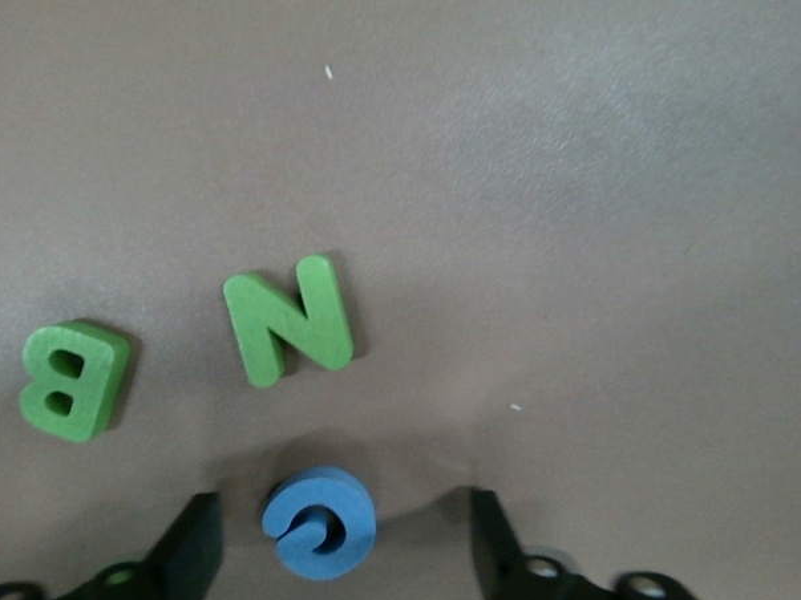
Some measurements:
Left or right of the gripper: the small green letter at (76, 361)? Answer: left
From the end effector's own viewpoint, up or down to point at the small green letter at (76, 361)? Answer: up
